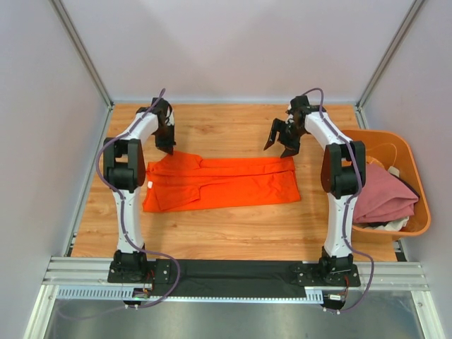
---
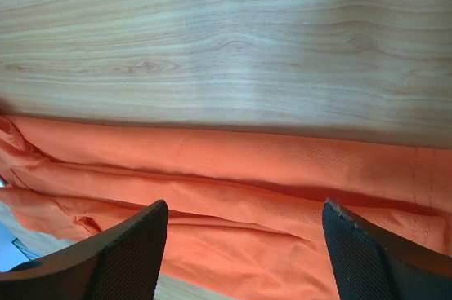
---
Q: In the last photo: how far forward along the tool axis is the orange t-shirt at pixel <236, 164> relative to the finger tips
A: 1.8 inches
